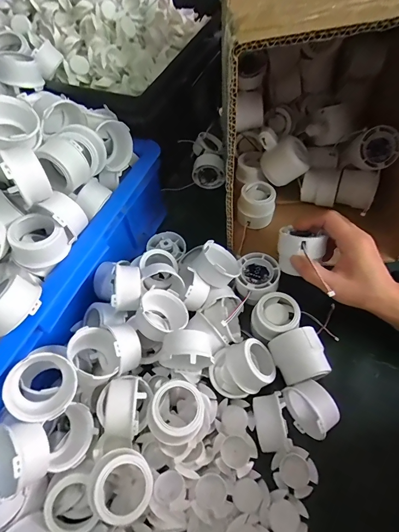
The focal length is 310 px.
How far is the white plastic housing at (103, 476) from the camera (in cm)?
26.9
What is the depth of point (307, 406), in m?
0.298
